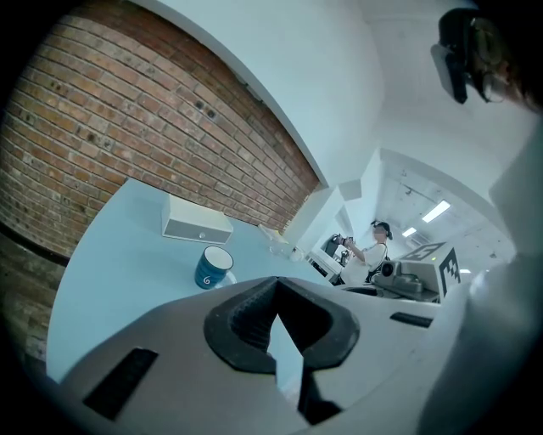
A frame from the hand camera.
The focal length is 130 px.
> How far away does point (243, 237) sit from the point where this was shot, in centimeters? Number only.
67.7
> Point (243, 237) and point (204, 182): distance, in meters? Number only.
0.362
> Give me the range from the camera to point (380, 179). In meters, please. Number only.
2.356
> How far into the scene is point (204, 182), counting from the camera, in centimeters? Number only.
62.0
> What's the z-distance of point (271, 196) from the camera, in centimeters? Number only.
95.4
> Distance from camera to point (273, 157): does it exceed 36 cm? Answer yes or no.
yes
